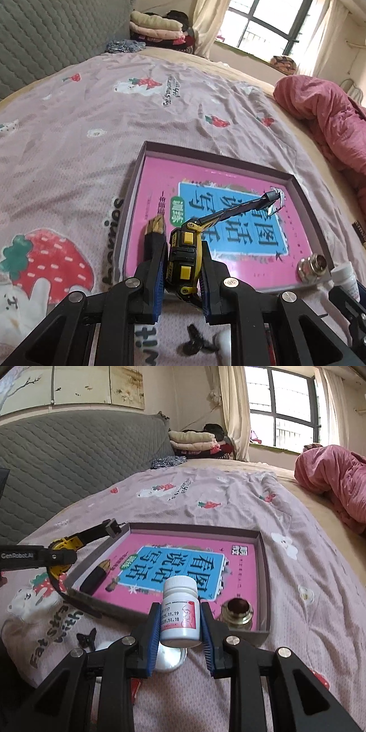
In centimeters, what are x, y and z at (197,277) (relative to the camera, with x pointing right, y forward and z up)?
(0.7, 8.7, -4.7)

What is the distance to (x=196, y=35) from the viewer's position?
6.138 ft

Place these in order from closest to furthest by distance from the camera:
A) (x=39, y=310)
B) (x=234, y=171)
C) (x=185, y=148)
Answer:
(x=39, y=310) → (x=185, y=148) → (x=234, y=171)

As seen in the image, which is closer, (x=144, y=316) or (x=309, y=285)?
(x=144, y=316)

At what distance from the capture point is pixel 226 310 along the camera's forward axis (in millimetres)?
62

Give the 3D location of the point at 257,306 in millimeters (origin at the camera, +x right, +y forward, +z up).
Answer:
(29, 58, -48)

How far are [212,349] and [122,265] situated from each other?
13.4cm

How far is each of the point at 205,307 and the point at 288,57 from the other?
3.314m

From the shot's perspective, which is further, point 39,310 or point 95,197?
point 95,197

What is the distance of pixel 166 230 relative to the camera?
0.226 meters

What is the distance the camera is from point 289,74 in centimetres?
229.4

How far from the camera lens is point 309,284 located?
0.574 ft

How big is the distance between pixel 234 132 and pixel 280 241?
312mm

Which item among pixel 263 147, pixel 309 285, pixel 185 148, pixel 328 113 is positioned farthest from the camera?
pixel 328 113

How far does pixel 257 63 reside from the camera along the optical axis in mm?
2338

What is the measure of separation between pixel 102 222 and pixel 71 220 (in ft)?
0.130

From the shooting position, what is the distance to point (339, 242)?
0.959 ft

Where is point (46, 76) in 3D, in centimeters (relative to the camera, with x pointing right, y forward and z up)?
(-53.1, 51.3, 43.2)

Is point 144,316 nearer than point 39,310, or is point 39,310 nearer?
point 144,316

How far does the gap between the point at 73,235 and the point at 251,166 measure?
31.1cm

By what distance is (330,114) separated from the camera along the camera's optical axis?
63.3cm

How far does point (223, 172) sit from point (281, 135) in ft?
1.143

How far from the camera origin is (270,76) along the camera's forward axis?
7.985 feet
